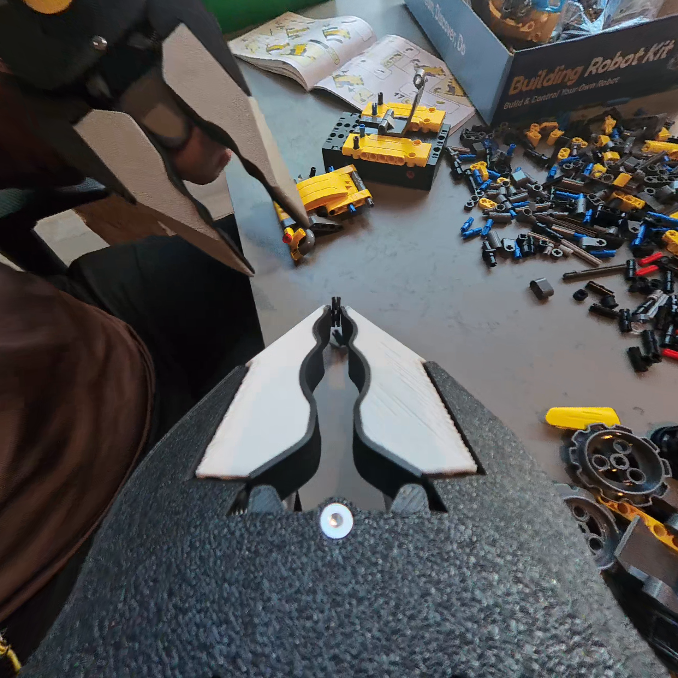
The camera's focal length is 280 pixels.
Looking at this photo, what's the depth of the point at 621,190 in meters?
0.229 m
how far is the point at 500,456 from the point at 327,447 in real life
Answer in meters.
0.127 m
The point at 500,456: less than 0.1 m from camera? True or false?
True
